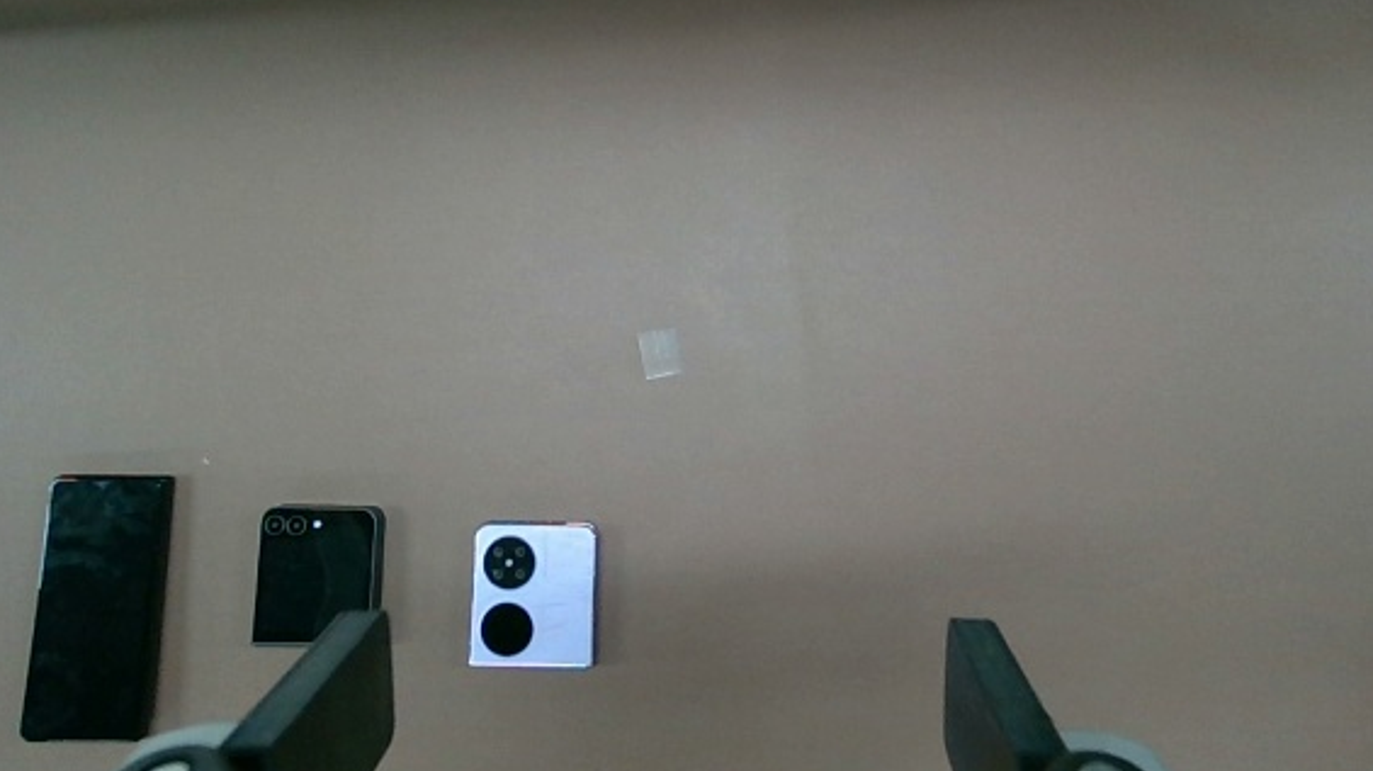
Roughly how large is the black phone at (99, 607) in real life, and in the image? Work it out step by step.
Actual span ≈ 15.7 cm
Endpoints: (85, 739), (114, 475)
Span in pixels = √((114 - 85)² + (739 - 475)²) = 266 px
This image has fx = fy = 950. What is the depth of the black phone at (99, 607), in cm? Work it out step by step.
Depth = focal length × actual span / span in pixels = 950 × 15.7 / 266 = 56.1 cm
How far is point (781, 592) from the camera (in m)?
0.590
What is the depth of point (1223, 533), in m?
0.598
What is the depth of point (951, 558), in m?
0.593
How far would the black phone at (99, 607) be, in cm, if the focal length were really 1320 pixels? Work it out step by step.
Depth = focal length × actual span / span in pixels = 1320 × 15.7 / 266 = 77.9 cm
